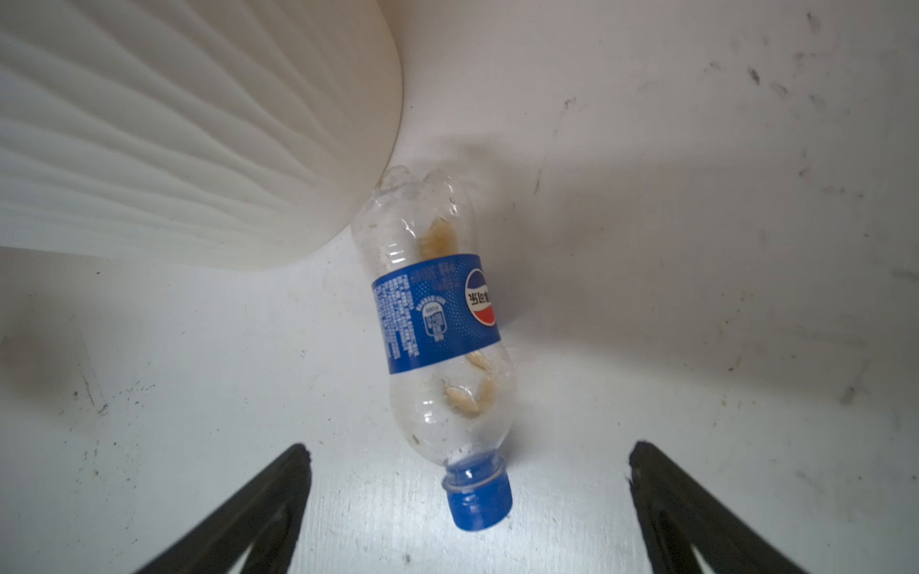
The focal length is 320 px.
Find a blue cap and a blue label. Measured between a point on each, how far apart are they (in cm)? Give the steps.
Blue cap: at (480, 501), depth ≈ 14.0 cm
Blue label: at (435, 312), depth ≈ 13.5 cm
Gap across the image ≈ 8.0 cm
Depth gap = 14.0 − 13.5 = 0.5 cm
Distance = √(gap across the image² + depth gap²) = √(8.0² + 0.5²) = 8.0 cm
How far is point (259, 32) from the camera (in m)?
0.115
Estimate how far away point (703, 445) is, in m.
0.158
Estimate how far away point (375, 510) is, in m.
0.190
